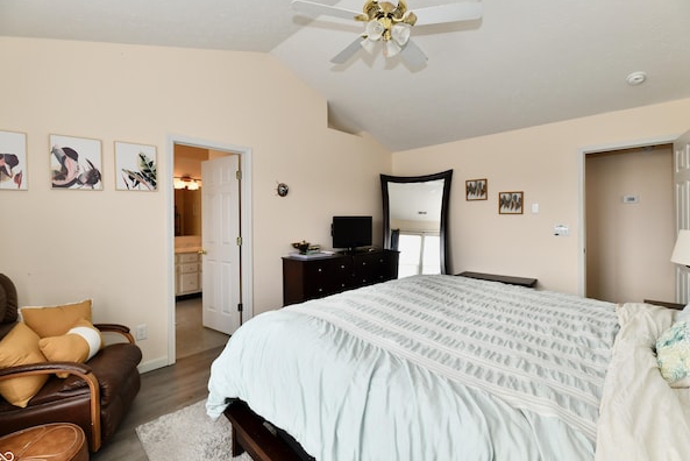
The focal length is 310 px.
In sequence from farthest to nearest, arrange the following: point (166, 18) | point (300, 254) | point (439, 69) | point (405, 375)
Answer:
point (300, 254) > point (439, 69) > point (166, 18) > point (405, 375)

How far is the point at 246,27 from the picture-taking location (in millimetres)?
2816

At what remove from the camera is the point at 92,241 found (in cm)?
257

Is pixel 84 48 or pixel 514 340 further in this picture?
pixel 84 48

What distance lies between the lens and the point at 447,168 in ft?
14.7

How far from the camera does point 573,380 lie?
1.07 metres

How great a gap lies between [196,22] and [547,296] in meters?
3.46

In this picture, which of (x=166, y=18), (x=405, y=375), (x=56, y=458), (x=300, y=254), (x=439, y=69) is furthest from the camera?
(x=300, y=254)

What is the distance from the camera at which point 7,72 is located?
2.20m

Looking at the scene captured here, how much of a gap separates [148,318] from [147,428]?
3.52 feet

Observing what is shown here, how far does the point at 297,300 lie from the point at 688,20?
409cm

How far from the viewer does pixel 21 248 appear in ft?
7.50

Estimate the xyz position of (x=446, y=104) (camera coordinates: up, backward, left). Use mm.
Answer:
(1521, -3668, -1225)

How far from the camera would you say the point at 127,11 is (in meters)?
2.23

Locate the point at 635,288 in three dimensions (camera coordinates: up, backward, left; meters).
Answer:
(-0.74, -3.89, -3.75)

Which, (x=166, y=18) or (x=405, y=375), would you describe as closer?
(x=405, y=375)

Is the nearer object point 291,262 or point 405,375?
point 405,375

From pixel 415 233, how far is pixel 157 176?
3.33 meters

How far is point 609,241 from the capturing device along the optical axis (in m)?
4.10

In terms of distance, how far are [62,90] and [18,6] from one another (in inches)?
23.0

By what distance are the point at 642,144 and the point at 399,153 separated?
2.97 m

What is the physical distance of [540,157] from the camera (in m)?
3.66

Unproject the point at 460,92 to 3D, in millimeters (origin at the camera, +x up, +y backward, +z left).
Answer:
(1552, -3421, -1301)
